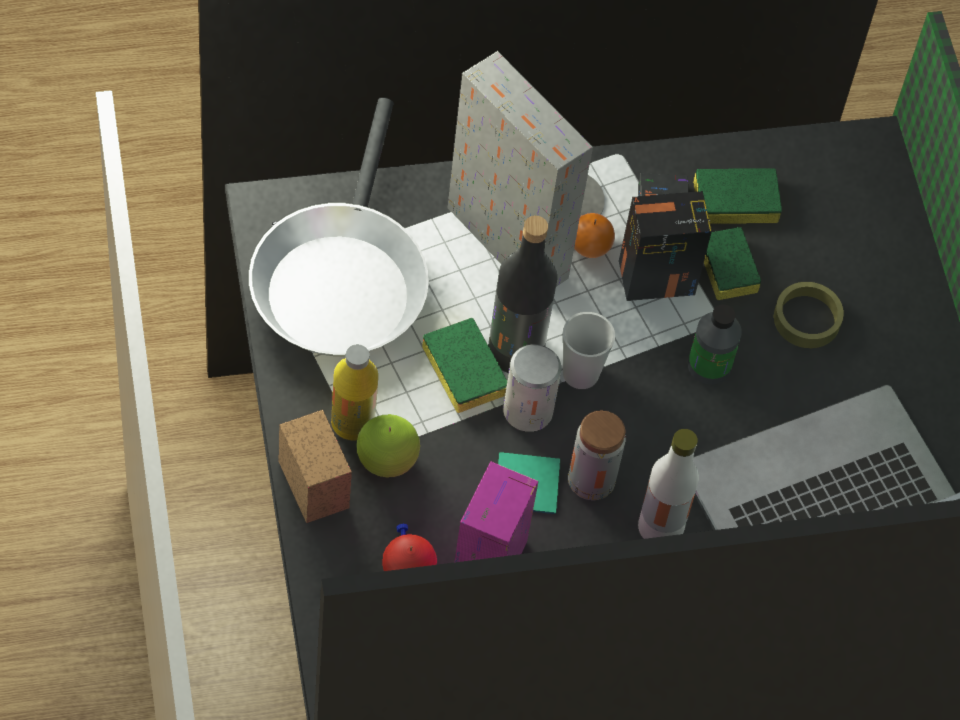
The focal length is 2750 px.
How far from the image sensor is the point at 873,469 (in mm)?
3627

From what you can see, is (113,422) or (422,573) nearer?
(422,573)

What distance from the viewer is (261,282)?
369.6 cm

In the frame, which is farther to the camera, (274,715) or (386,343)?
(274,715)

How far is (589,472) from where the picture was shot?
3521 millimetres

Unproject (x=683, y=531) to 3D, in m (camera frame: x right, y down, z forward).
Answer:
(0.263, 0.222, 3.561)

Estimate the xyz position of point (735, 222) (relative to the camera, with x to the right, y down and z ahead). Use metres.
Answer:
(0.355, -0.191, 3.825)

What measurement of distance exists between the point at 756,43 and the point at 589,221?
506 millimetres

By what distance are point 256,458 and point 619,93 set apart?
917mm

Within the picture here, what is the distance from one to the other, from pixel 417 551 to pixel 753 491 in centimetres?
46.3

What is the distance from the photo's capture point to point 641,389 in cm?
368.0

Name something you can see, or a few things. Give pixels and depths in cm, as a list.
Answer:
- bottle (715, 345): 361.2 cm
- jar (597, 455): 348.4 cm

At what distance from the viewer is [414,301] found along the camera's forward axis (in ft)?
12.129

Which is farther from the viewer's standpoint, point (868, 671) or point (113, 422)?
point (113, 422)

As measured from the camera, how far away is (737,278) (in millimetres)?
3747

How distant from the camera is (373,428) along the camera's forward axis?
3537 mm

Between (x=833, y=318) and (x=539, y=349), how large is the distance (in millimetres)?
456

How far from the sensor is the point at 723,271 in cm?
375.1
